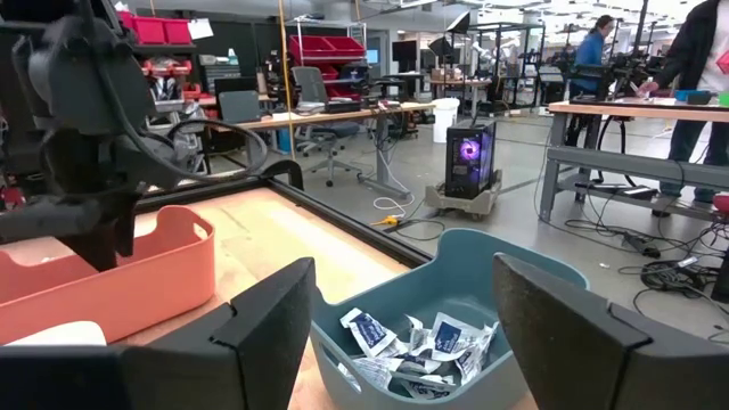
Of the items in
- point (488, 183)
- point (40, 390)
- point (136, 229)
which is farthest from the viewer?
point (488, 183)

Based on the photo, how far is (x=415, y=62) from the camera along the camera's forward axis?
5.393 meters

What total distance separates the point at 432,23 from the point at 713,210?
4.271 metres

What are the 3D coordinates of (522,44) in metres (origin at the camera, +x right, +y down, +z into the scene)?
(2.200, -2.281, 5.063)

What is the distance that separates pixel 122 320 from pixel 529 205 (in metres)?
3.163

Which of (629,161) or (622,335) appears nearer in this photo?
(622,335)

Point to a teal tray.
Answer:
(444, 308)

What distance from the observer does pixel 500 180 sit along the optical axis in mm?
3252

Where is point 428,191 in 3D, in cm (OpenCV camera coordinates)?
(54.0, -14.2, 306.0)

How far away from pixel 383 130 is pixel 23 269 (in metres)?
3.188

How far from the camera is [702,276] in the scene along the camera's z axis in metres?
1.897

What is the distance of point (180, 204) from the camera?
714mm

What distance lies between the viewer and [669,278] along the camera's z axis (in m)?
1.886

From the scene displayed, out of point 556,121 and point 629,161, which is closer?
point 629,161

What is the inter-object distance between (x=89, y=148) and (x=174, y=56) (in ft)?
7.706

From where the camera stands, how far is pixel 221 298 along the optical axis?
401 millimetres

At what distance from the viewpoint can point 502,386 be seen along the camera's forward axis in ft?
0.762

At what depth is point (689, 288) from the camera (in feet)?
5.861
